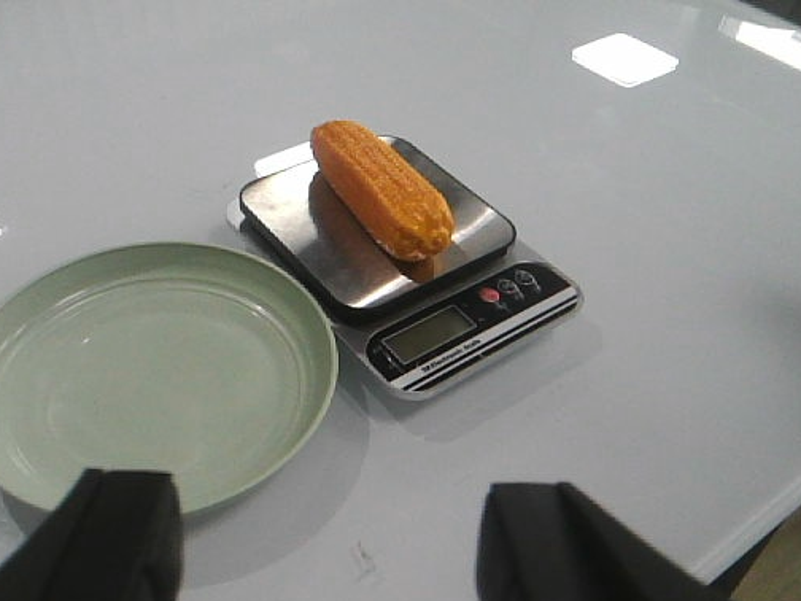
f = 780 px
How far off is the corn from whoever took this picture?
a: 683 millimetres
b: 435 millimetres
b
What's the camera's distance to the scale?
a: 443 millimetres
b: 101 millimetres
c: 212 millimetres
a
Before I do anything, I need to know how wide the corn is.
a: 174 millimetres
b: 44 millimetres
c: 87 millimetres
b
Any idea how far the scale at x=425, y=325 is from the corn at x=396, y=205?
a: 69 millimetres
b: 38 millimetres
a
